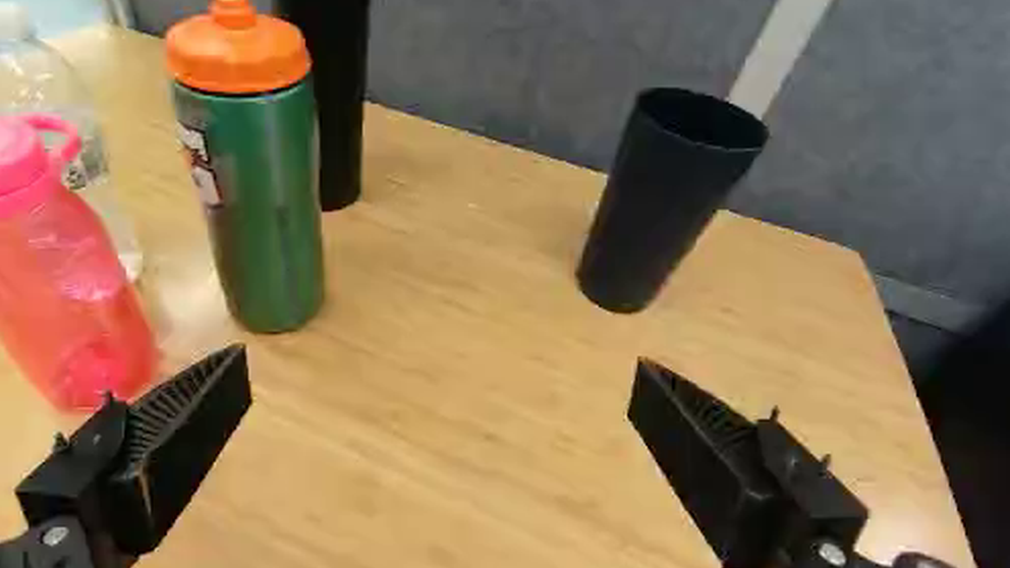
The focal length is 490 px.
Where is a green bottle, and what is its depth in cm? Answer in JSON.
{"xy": [241, 66], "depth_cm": 23.1}
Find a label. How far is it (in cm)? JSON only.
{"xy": [190, 137], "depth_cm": 25.3}
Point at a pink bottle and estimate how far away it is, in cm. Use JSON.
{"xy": [33, 255], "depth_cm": 22.3}
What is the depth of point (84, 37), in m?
0.690
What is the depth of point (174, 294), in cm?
37.2
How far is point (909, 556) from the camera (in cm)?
10.1
